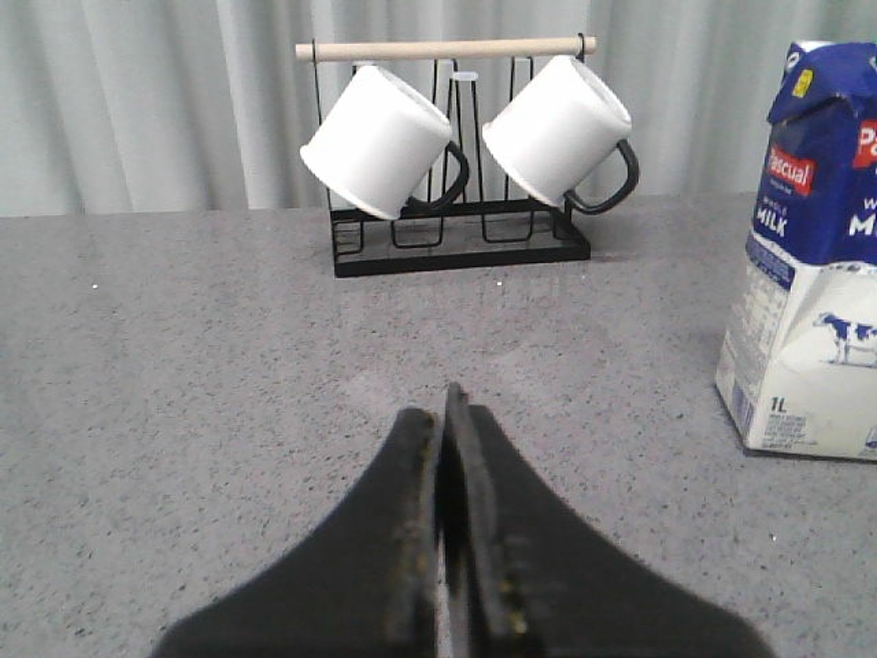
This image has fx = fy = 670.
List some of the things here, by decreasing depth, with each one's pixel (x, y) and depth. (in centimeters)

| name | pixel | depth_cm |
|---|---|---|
| black metal dish rack | [481, 232] | 63.9 |
| white mug | [566, 119] | 50.9 |
| white mug | [381, 136] | 49.2 |
| blue white milk carton | [796, 373] | 33.7 |

